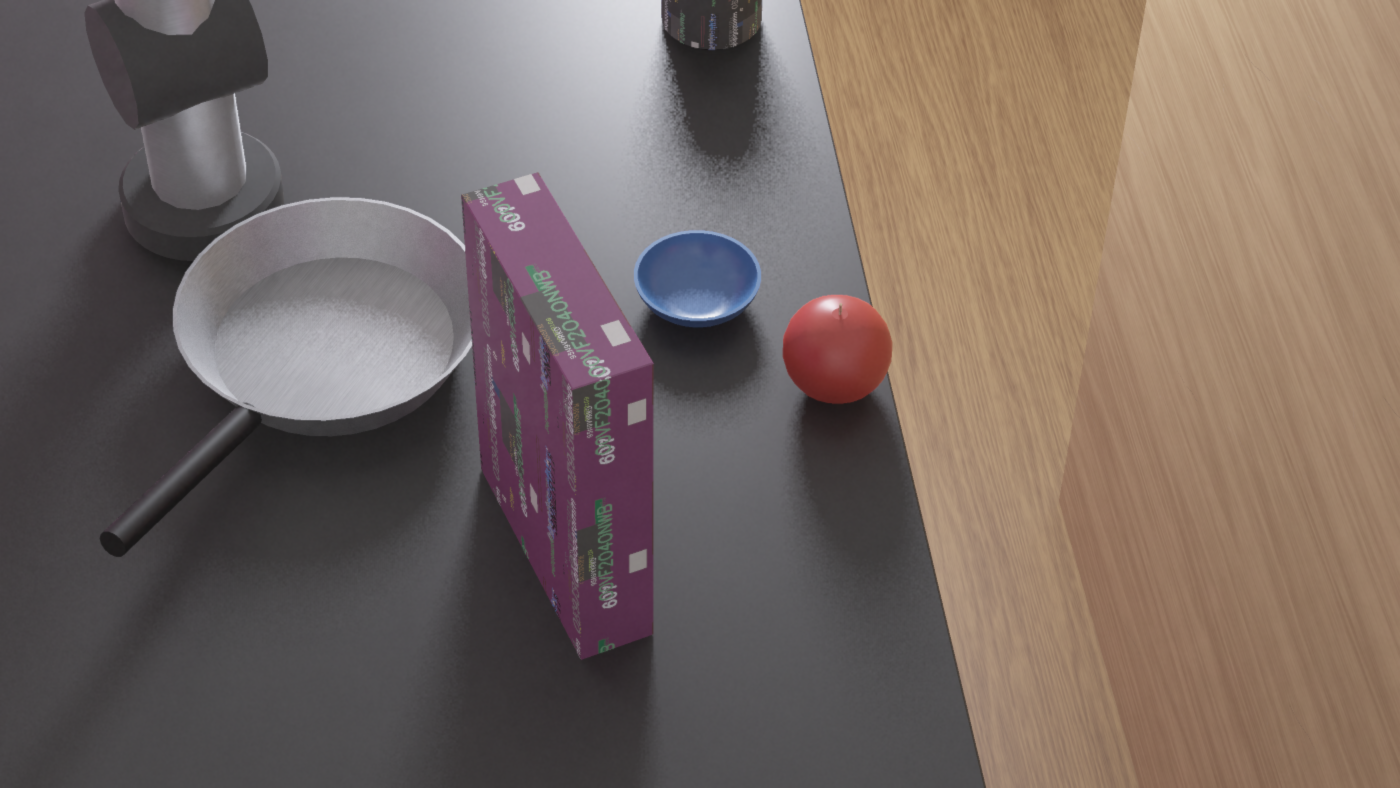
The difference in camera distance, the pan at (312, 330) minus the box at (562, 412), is 38 cm.
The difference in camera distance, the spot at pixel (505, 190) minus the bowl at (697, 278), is -34 cm.
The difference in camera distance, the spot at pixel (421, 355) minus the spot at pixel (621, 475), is 32 cm.
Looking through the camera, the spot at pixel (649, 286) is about 211 cm away.
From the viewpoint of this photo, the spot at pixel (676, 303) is 211 cm away.
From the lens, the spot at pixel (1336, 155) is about 205 cm away.
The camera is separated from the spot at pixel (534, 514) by 187 cm.
